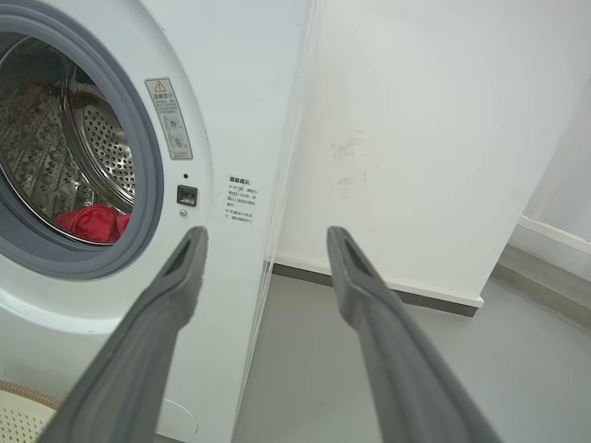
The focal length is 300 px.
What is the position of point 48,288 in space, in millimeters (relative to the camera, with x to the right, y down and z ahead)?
(-371, 102, 414)

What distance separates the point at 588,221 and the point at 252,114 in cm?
163.2

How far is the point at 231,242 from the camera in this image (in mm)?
332

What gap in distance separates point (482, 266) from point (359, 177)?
0.478m

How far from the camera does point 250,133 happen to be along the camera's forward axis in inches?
11.12

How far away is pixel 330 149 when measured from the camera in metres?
0.897

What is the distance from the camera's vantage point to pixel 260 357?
2.417ft

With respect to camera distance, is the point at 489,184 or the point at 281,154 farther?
the point at 489,184

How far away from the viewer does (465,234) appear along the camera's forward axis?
0.960 metres

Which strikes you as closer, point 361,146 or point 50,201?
point 50,201

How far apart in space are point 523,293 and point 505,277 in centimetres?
9.5

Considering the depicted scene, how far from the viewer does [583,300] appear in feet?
3.941

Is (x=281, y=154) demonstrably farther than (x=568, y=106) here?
No

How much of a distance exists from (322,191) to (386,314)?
34.45 inches

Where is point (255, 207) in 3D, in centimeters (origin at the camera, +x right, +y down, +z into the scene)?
(-4.2, -1.5, 31.3)

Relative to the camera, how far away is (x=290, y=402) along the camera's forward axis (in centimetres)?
65.4

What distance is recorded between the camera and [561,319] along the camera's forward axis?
1156 millimetres

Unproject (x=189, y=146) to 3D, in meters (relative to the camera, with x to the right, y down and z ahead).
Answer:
(-0.112, -0.080, 0.311)

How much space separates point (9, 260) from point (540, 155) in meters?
1.201

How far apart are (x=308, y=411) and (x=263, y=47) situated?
26.53 inches

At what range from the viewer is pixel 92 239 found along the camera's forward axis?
1.713 ft

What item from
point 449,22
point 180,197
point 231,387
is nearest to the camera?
point 180,197

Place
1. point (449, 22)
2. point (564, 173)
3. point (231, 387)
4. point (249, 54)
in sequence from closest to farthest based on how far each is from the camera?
point (249, 54) < point (231, 387) < point (449, 22) < point (564, 173)
